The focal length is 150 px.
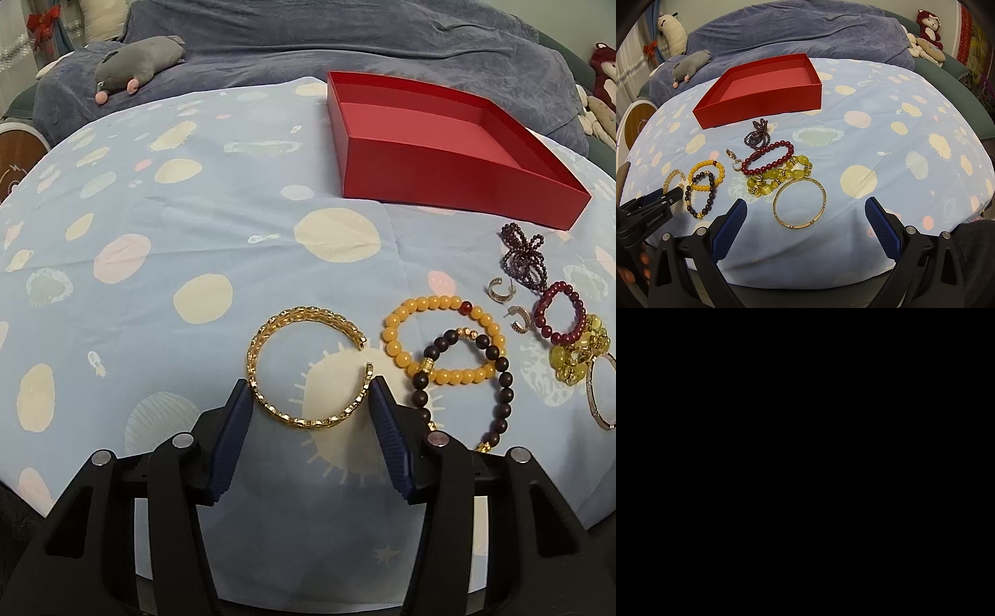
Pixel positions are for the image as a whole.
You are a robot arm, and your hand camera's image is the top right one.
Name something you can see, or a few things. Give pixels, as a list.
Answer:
- grey plush toy [690,66]
- yellow bead bracelet [779,176]
- blue blanket [794,30]
- thin gold bangle [799,202]
- empty red box [763,89]
- red bead bracelet [770,157]

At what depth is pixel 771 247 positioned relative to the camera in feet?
0.412

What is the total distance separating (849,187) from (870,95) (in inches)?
8.87

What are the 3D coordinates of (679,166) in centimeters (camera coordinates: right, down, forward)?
(-22.8, 1.4, 19.2)

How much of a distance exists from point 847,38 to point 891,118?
1098 mm

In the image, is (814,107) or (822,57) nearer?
(814,107)

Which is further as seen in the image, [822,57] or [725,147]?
[822,57]

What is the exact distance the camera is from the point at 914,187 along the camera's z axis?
0.492 feet

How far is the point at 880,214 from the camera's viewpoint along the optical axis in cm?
8.6

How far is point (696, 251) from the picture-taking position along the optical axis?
0.046 metres

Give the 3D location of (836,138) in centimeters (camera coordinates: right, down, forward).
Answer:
(4.3, -3.0, 20.6)

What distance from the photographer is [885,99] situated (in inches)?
10.51

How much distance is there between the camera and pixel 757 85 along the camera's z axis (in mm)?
332

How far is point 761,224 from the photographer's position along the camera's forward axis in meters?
0.141

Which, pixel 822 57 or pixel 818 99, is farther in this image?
pixel 822 57

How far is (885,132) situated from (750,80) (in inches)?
14.62

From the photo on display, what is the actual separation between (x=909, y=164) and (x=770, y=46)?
114.1cm

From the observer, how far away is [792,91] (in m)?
0.213
